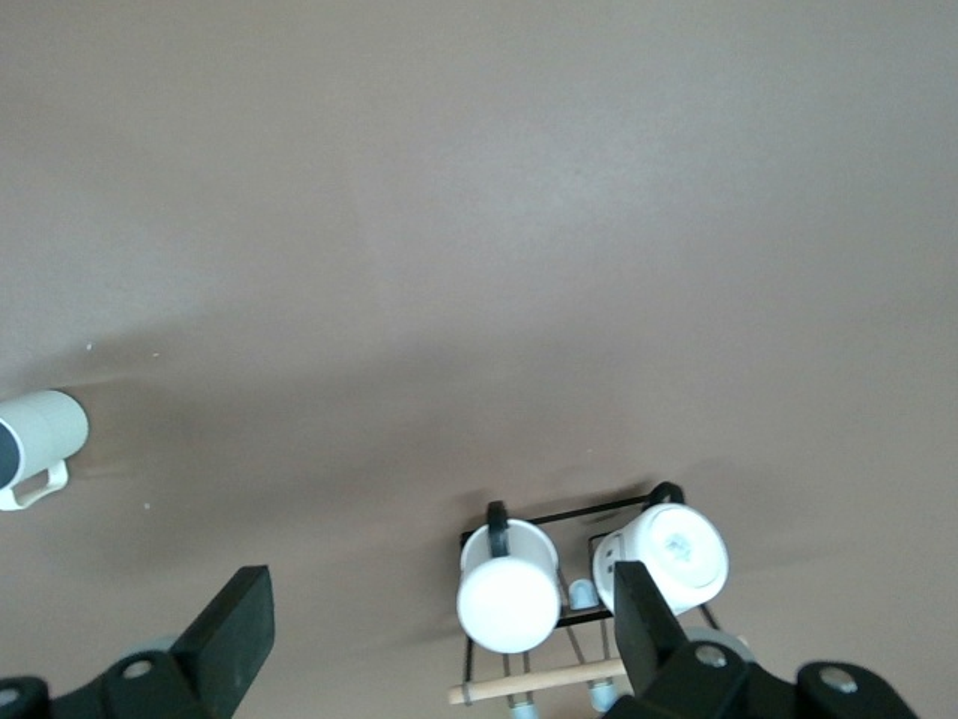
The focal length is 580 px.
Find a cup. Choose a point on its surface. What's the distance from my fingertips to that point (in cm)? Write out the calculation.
Where the fingertips would meet: pixel (444, 572), depth: about 16.4 cm
Cup: pixel (45, 427), depth: about 55.7 cm
Forward = object depth - fingertip depth = 55.7 - 16.4 = 39.3 cm
Right of the fingertips: about -41.4 cm
Down from the fingertips: about 0.4 cm
Straight-line distance = sqrt(forward^2 + right^2 + down^2) = sqrt(39.3^2 + (-41.4)^2 + 0.4^2) = 57.1 cm
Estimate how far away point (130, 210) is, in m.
0.58
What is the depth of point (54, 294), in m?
0.60
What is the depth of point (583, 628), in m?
0.63
